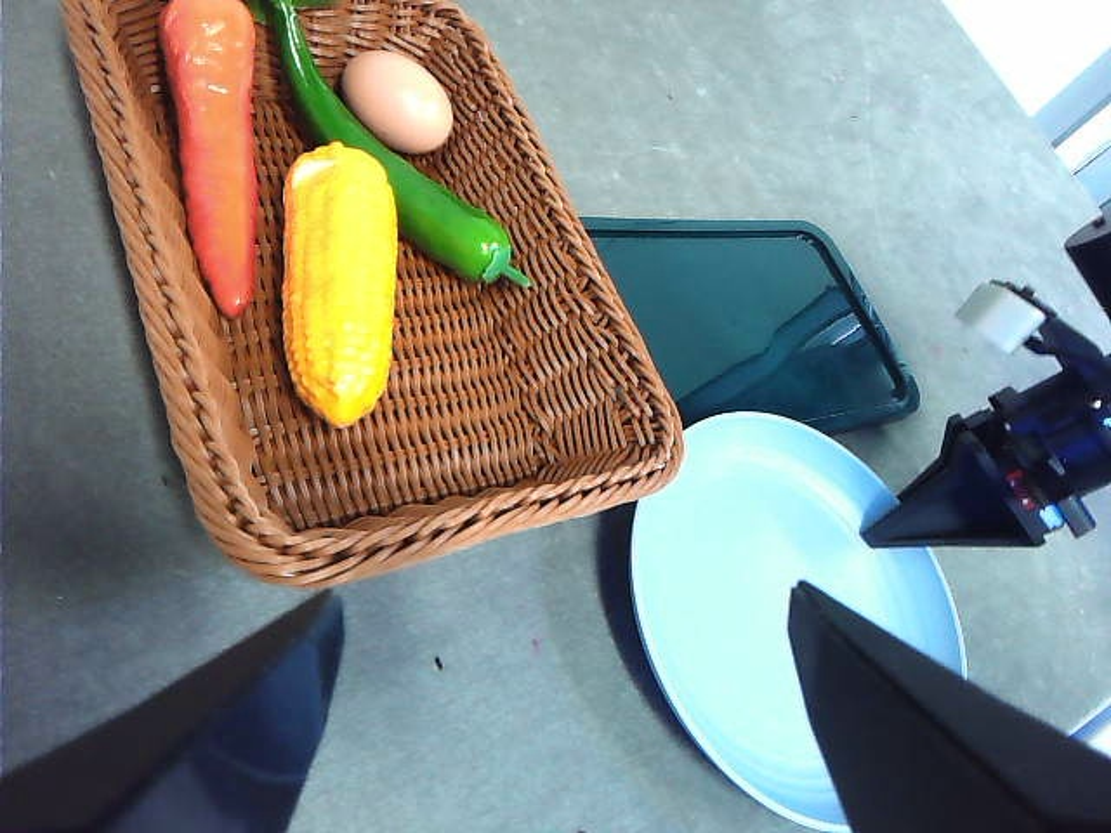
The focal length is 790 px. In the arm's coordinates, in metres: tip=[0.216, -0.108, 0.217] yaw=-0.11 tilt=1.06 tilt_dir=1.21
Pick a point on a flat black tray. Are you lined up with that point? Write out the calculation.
Flat black tray: at (749, 321)
Where the gripper would land, going straight down: below the picture
Offset right in the picture ≈ 0.206 m
Offset up in the picture ≈ 0.305 m
Picture right, in the arm's axes = (cos(yaw), sin(yaw)) = (cos(-0.11), sin(-0.11)) = (0.994, -0.110)
Picture up, in the arm's axes = (-sin(yaw), cos(yaw)) = (0.110, 0.994)
Move = offset right × picture right + offset up × picture up = 0.206 × (0.994, -0.110) + 0.305 × (0.110, 0.994) = (0.238, 0.281) m
Goal = tip + move = (0.216, -0.108) + (0.238, 0.281) = (0.454, 0.173) m
Distance to move = √(0.238² + 0.281²) = 0.368 m
Lined up (within 0.02 m)? 0.368 ≥ 0.02, so no
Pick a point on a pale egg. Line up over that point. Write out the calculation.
Pale egg: at (394, 99)
Where the gripper would land, going straight down: below the picture
Offset right in the picture ≈ -0.039 m
Offset up in the picture ≈ 0.312 m
Picture right, in the arm's axes = (cos(yaw), sin(yaw)) = (cos(-0.11), sin(-0.11)) = (0.994, -0.110)
Picture up, in the arm's axes = (-sin(yaw), cos(yaw)) = (0.110, 0.994)
Move = offset right × picture right + offset up × picture up = -0.039 × (0.994, -0.110) + 0.312 × (0.110, 0.994) = (-0.004, 0.314) m
Goal = tip + move = (0.216, -0.108) + (-0.004, 0.314) = (0.212, 0.206) m
Distance to move = √((-0.004)² + 0.314²) = 0.314 m
Lined up to begin with (within 0.02 m)? 0.314 ≥ 0.02, so no
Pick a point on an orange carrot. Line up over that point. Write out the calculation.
Orange carrot: at (212, 150)
Where the gripper would land, going straight down: below the picture
Offset right in the picture ≈ -0.103 m
Offset up in the picture ≈ 0.232 m
Picture right, in the arm's axes = (cos(yaw), sin(yaw)) = (cos(-0.11), sin(-0.11)) = (0.994, -0.110)
Picture up, in the arm's axes = (-sin(yaw), cos(yaw)) = (0.110, 0.994)
Move = offset right × picture right + offset up × picture up = -0.103 × (0.994, -0.110) + 0.232 × (0.110, 0.994) = (-0.077, 0.242) m
Goal = tip + move = (0.216, -0.108) + (-0.077, 0.242) = (0.139, 0.134) m
Distance to move = √((-0.077)² + 0.242²) = 0.254 m
Lined up to begin with (within 0.02 m)? 0.254 ≥ 0.02, so no
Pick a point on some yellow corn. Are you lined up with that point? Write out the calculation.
Yellow corn: at (339, 278)
Where the gripper would land, going straight down: below the picture
Offset right in the picture ≈ -0.044 m
Offset up in the picture ≈ 0.178 m
Picture right, in the arm's axes = (cos(yaw), sin(yaw)) = (cos(-0.11), sin(-0.11)) = (0.994, -0.110)
Picture up, in the arm's axes = (-sin(yaw), cos(yaw)) = (0.110, 0.994)
Move = offset right × picture right + offset up × picture up = -0.044 × (0.994, -0.110) + 0.178 × (0.110, 0.994) = (-0.024, 0.182) m
Goal = tip + move = (0.216, -0.108) + (-0.024, 0.182) = (0.192, 0.074) m
Distance to move = √((-0.024)² + 0.182²) = 0.184 m
Lined up (within 0.02 m)? 0.184 ≥ 0.02, so no
